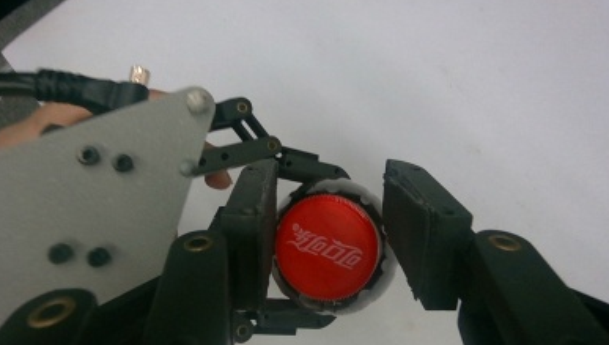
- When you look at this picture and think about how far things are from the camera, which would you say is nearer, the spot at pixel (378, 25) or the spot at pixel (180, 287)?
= spot at pixel (180, 287)
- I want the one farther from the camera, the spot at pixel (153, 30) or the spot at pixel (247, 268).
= spot at pixel (153, 30)
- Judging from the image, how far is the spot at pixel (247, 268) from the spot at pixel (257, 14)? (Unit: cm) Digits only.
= 31.7
